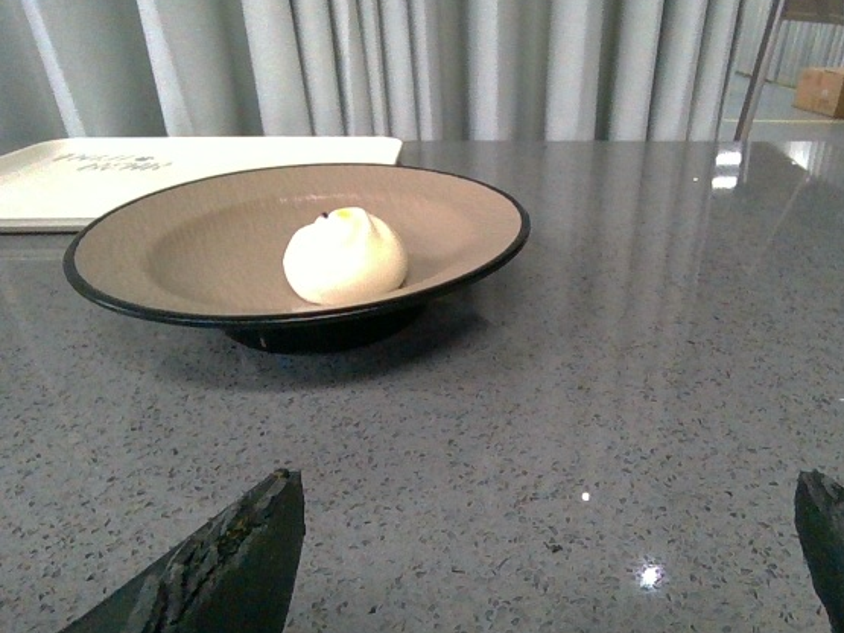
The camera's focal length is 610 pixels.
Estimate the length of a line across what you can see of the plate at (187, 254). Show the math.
Actual span ~ 20.3 cm
Opposite edges: (64, 257), (511, 257)
Apparent span = 511 - 64 = 447 px
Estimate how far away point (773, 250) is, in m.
0.42
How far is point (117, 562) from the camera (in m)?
0.18
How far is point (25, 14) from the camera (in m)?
0.64
